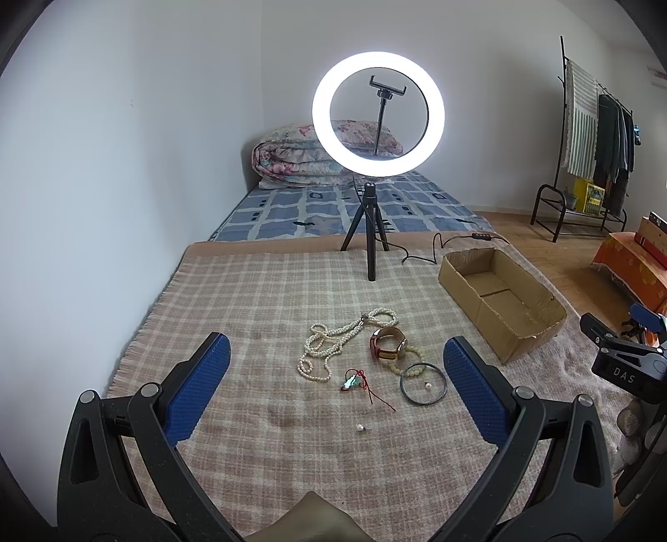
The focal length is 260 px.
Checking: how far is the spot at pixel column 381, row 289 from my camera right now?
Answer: Roughly 0.511 metres.
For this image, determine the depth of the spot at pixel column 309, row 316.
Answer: Roughly 0.451 metres.
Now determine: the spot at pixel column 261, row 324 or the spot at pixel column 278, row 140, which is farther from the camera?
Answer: The spot at pixel column 278, row 140.
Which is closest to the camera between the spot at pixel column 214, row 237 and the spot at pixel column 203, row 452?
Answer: The spot at pixel column 203, row 452.
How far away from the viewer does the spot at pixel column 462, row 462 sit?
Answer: Roughly 0.212 metres.
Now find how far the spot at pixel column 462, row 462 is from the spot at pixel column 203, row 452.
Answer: Roughly 0.320 metres.
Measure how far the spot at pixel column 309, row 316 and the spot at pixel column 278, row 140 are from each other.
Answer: Roughly 0.947 metres.
